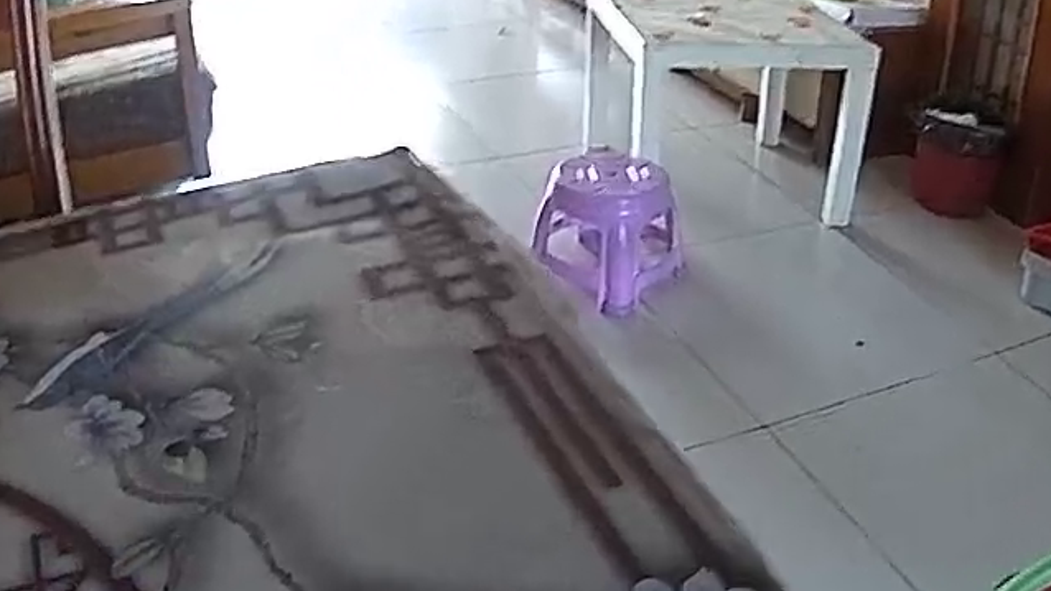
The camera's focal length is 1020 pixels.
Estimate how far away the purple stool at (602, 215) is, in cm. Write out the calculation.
Physical size ≈ 32.0 cm
Edge pixels: (552, 175), (675, 275)
Size in the image = sqrt((675 - 552)^2 + (275 - 175)^2) = 159 px
Depth = focal length * physical size / size in the image = 1020 * 32.0 / 159 = 205.3 cm
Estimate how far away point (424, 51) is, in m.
3.253
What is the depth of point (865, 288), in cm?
200.7
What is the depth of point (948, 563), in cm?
138.7
